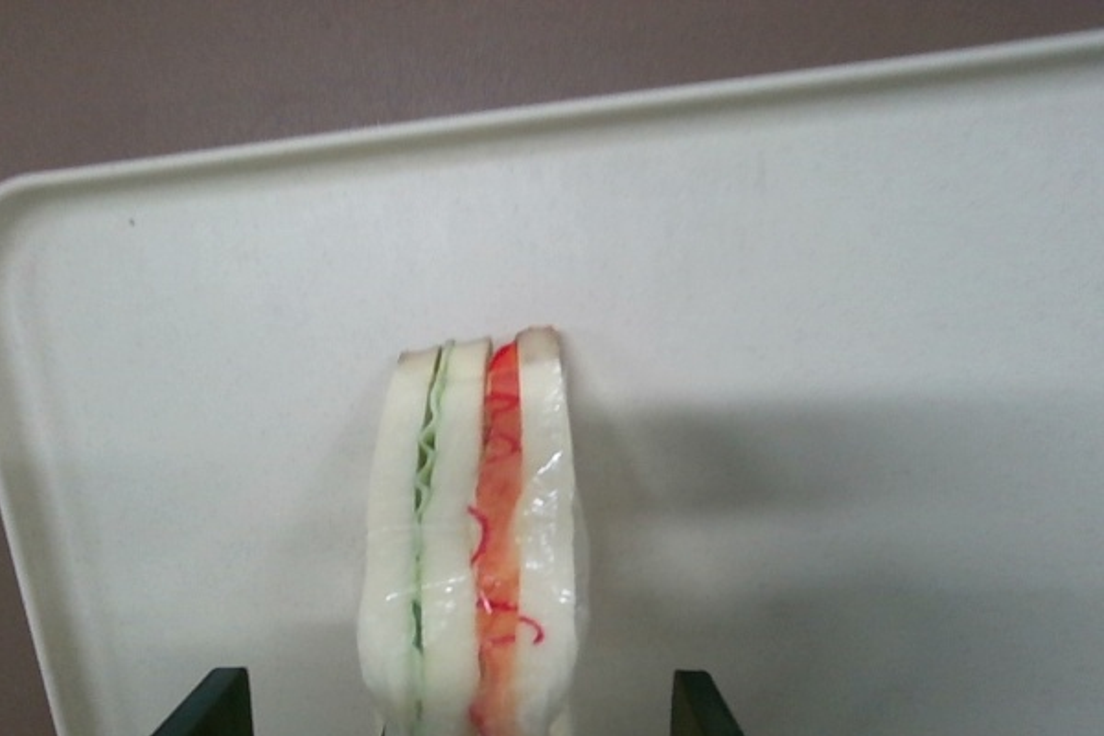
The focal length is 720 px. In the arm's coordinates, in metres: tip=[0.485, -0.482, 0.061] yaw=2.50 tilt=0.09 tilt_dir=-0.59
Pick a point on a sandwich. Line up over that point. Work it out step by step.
Sandwich: pixel (477, 552)
Where the gripper would land: (467, 679)
Offset right in the image ≈ 0.004 m
Offset up in the image ≈ 0.030 m
Image right, in the arm's axes = (cos(yaw), sin(yaw)) = (cos(2.50), sin(2.50)) = (-0.801, 0.598)
Image up, in the arm's axes = (-sin(yaw), cos(yaw)) = (-0.598, -0.801)
Move = offset right × image right + offset up × image up = 0.004 × (-0.801, 0.598) + 0.030 × (-0.598, -0.801) = (-0.021, -0.022) m
Goal = tip + move = (0.485, -0.482) + (-0.021, -0.022) = (0.464, -0.504) m
Distance to move = √((-0.021)² + (-0.022)²) = 0.030 m
Already lined up (within 0.02 m)? 0.030 ≥ 0.02, so no
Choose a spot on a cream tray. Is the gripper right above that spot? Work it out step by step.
Cream tray: pixel (810, 276)
Where the gripper would land: (467, 679)
Offset right in the image ≈ 0.088 m
Offset up in the image ≈ 0.092 m
Image right, in the arm's axes = (cos(yaw), sin(yaw)) = (cos(2.50), sin(2.50)) = (-0.801, 0.598)
Image up, in the arm's axes = (-sin(yaw), cos(yaw)) = (-0.598, -0.801)
Move = offset right × image right + offset up × image up = 0.088 × (-0.801, 0.598) + 0.092 × (-0.598, -0.801) = (-0.126, -0.021) m
Goal = tip + move = (0.485, -0.482) + (-0.126, -0.021) = (0.359, -0.503) m
Distance to move = √((-0.126)² + (-0.021)²) = 0.128 m
Lined up (within 0.02 m)? 0.128 ≥ 0.02, so no
